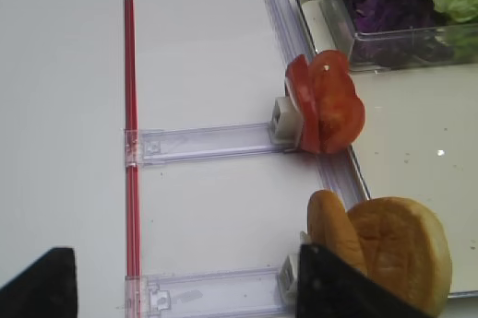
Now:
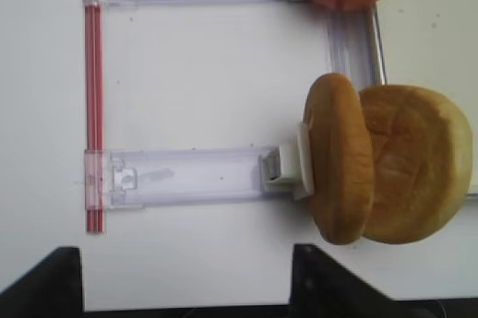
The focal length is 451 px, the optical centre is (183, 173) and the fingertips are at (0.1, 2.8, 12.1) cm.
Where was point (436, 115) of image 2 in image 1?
[410, 213]
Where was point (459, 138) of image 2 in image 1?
[430, 228]
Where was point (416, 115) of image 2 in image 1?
[395, 217]
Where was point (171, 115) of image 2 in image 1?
[197, 244]
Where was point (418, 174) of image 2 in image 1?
[408, 265]
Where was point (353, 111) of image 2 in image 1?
[337, 210]
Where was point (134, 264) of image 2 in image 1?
out of view
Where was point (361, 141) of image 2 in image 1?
[347, 230]
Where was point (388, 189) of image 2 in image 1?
[388, 283]
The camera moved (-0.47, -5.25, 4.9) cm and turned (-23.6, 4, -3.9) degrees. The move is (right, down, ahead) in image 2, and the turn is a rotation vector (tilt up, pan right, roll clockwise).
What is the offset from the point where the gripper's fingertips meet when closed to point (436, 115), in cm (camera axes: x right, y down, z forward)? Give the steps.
In image 1: (410, 213)
Lens distortion: small
Without the rotation = (410, 213) rotated by (23.6, -4, 3.9) degrees = (383, 39)
Shift in y = 39 − 115 = -76 px
Pixels from centre = 39 − 173 = -134 px
Depth = (focal length × move down − pixels from centre × move ahead) ÷ shift = (451 × (-5.25) − (-134) × 4.9) ÷ (-76) = (-2367.75 − (-656.6)) ÷ (-76) = -1711.15 ÷ (-76) = 22.5 cm
Right of the camera = (x − centre x) × depth ÷ focal length = (436 − 183) × 22.5 ÷ 451 = 12.6 cm
Down from the camera = (y − centre y) × depth ÷ focal length = (115 − 173) × 22.5 ÷ 451 = -2.9 cm
Offset = (right, down, depth) − fingertips = (12.6, -2.9, 22.5) − (0.1, 2.8, 12.1) = (12.5, -5.7, 10.4) cm
Between the fingers? no
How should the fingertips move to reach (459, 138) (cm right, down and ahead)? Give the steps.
In image 1: (430, 228)
Lens distortion: small
Without the rotation = (430, 228) rotated by (23.6, -4, 3.9) degrees = (399, 56)
Shift in y = 56 − 138 = -82 px
Pixels from centre = 56 − 173 = -117 px
Depth = (focal length × move down − pixels from centre × move ahead) ÷ shift = (451 × (-5.25) − (-117) × 4.9) ÷ (-82) = (-2367.75 − (-573.3)) ÷ (-82) = -1794.45 ÷ (-82) = 21.9 cm
Right of the camera ≈ 13.2 cm
Down from the camera ≈ -1.7 cm
Offset = (right, down, depth) − fingertips = (13.2, -1.7, 21.9) − (0.1, 2.8, 12.1) = (13.1, -4.5, 9.8) cm
Between the fingers? no
